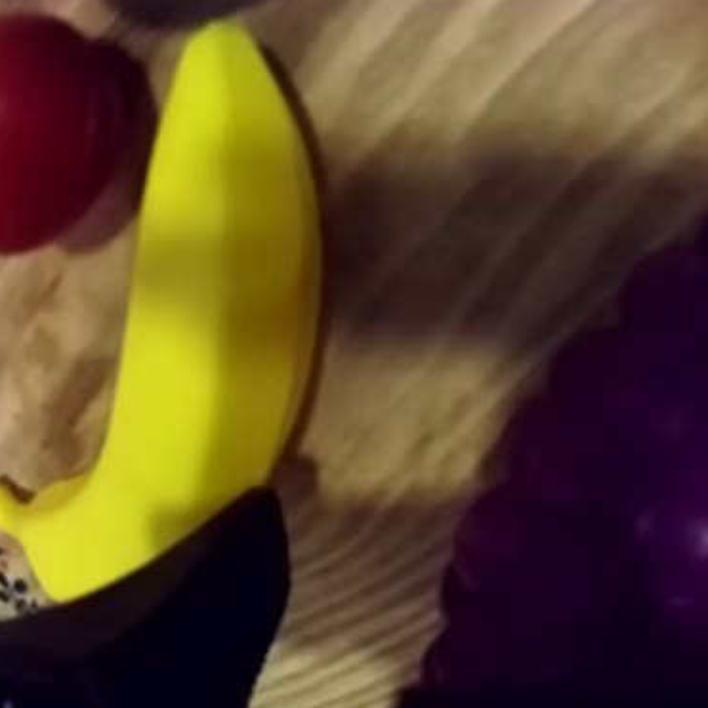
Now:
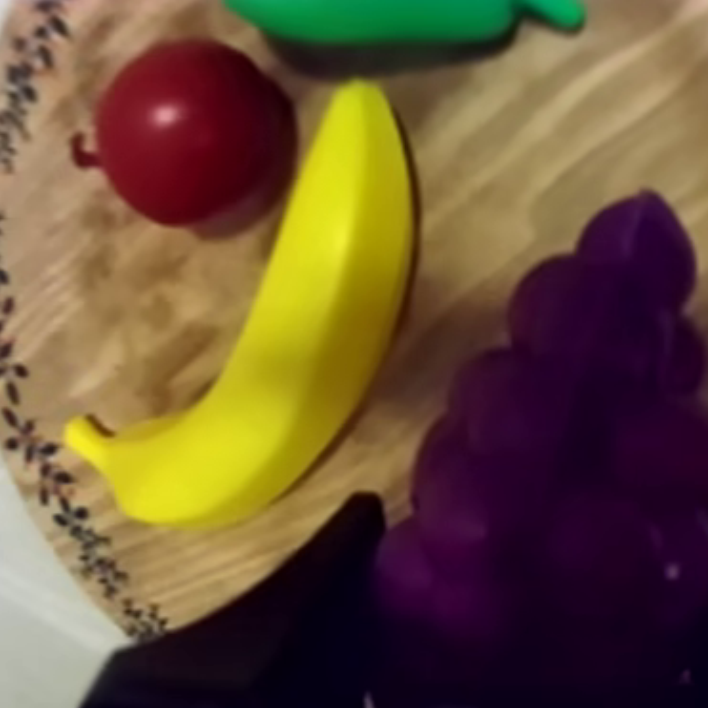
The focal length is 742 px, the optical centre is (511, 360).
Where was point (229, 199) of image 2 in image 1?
[75, 204]
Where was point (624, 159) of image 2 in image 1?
[583, 59]
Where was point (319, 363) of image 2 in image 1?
[212, 404]
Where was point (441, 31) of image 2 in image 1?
out of view
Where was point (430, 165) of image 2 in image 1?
[325, 103]
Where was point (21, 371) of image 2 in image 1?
out of view
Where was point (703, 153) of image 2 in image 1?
[689, 38]
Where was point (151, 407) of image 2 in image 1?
[62, 458]
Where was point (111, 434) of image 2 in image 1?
[26, 498]
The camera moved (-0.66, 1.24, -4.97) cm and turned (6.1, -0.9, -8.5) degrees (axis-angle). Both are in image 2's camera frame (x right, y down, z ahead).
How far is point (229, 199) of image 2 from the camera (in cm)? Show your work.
Same point in image 1: (75, 204)
Lens distortion: too large to triangulate
Depth ≈ 18.1 cm
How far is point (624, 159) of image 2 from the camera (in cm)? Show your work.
Same point in image 1: (583, 59)
Lens distortion: too large to triangulate
Depth ≈ 18.4 cm
